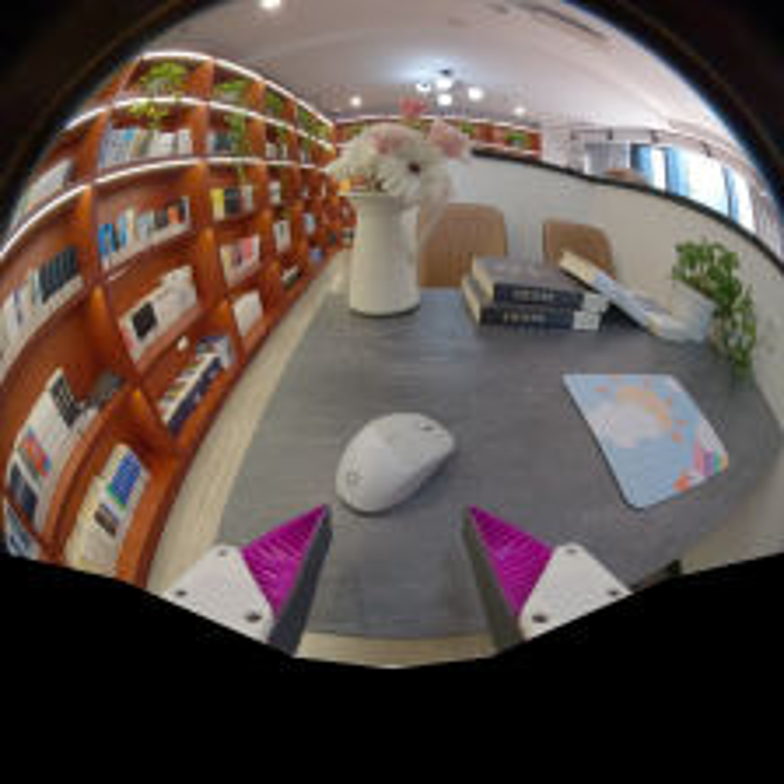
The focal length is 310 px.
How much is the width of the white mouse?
63 mm
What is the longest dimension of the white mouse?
95 mm
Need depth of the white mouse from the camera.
224 mm
